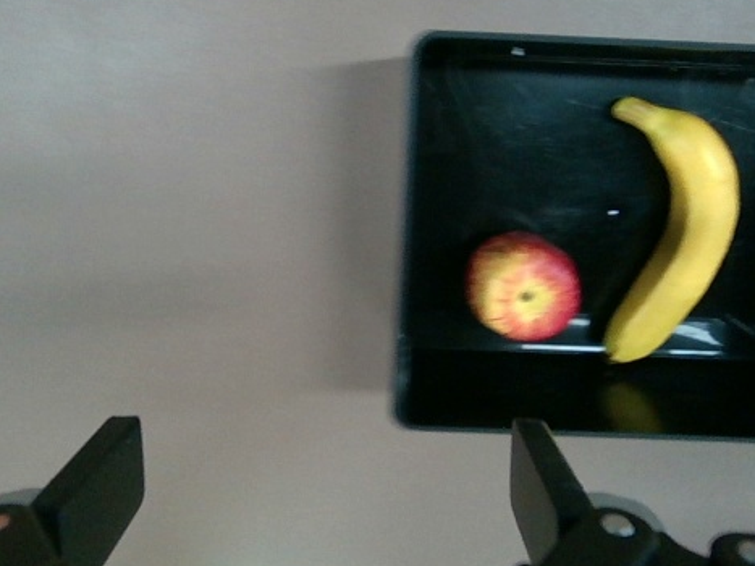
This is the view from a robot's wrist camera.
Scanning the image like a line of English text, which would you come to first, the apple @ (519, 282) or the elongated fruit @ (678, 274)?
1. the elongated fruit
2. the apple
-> 2.
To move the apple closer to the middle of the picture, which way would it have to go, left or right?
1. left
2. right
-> 1.
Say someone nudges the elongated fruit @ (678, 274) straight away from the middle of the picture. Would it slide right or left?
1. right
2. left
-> 1.
